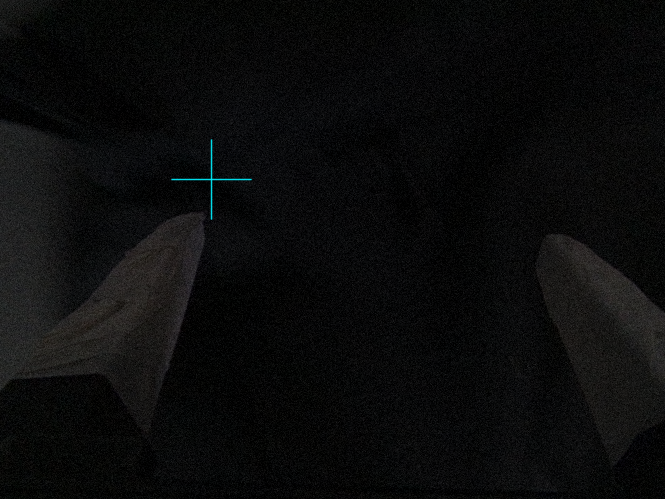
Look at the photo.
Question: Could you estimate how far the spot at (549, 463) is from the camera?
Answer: About 237 millimetres.

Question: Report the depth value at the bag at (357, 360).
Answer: About 236 millimetres.

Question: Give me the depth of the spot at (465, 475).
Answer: About 240 millimetres.

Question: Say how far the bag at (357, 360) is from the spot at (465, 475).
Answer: About 87 millimetres.

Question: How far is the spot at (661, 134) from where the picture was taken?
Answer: About 221 millimetres.

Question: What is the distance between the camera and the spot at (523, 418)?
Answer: About 237 millimetres.

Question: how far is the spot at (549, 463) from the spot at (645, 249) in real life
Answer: About 122 millimetres.

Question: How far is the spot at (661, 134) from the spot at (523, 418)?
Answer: About 160 millimetres.

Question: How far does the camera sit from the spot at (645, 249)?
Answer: About 216 millimetres.

